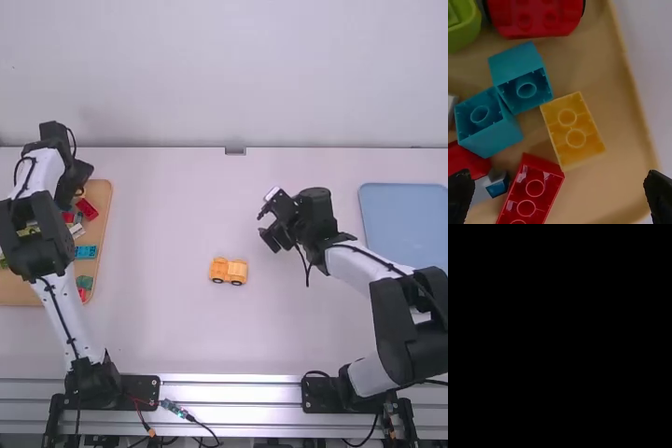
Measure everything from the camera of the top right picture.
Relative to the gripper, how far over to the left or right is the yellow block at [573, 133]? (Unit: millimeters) 10 millimeters to the right
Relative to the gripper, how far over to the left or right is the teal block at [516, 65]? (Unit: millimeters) 25 millimeters to the left
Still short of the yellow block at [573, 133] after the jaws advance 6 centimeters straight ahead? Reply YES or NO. NO
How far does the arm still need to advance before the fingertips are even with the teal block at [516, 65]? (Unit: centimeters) 4.3 centimeters
